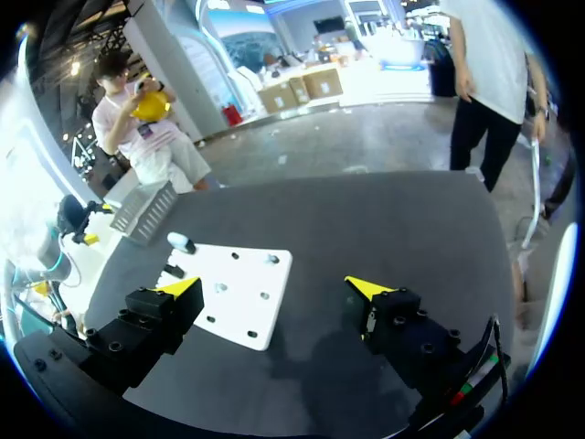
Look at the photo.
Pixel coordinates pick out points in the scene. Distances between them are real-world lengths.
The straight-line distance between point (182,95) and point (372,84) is 3.4 m.
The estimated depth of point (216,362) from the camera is 0.2 m.
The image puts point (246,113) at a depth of 3.4 m.
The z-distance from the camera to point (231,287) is 0.3 m.
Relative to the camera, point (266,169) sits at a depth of 2.0 m.
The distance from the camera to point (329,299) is 0.2 m.
